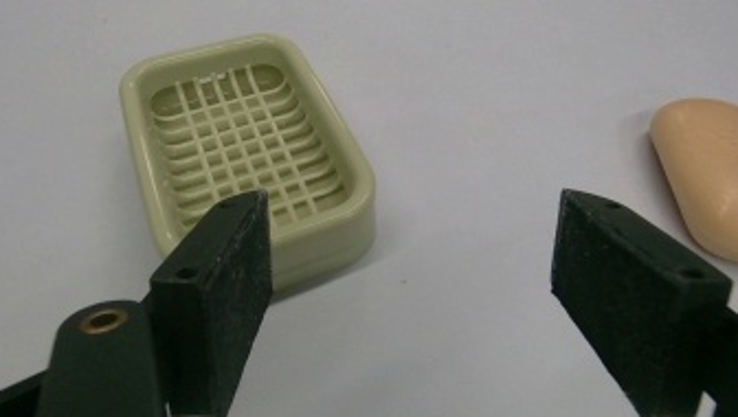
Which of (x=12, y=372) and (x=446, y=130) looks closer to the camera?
(x=12, y=372)

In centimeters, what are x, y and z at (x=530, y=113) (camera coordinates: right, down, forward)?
(8.7, -5.2, 25.7)

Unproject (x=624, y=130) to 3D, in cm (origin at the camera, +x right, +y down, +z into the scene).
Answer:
(13.6, -4.1, 25.2)

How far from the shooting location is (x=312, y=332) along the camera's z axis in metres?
0.181

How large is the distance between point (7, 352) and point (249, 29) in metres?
0.209

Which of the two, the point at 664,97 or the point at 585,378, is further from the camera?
the point at 664,97

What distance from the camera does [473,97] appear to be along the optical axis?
10.31 inches

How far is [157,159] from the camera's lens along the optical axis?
192 millimetres

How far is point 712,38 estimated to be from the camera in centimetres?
30.6

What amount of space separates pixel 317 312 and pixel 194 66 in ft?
0.435

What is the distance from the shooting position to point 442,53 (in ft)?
0.931

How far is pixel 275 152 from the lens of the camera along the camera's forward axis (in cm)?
21.1

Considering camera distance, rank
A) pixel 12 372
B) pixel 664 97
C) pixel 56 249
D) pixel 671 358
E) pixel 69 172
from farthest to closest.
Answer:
pixel 664 97
pixel 69 172
pixel 56 249
pixel 12 372
pixel 671 358

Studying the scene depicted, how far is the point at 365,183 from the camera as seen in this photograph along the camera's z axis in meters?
0.183

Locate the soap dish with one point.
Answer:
[247,159]

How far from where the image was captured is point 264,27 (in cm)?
29.1

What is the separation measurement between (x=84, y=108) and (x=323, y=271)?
16.1 cm

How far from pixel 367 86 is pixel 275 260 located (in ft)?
0.424
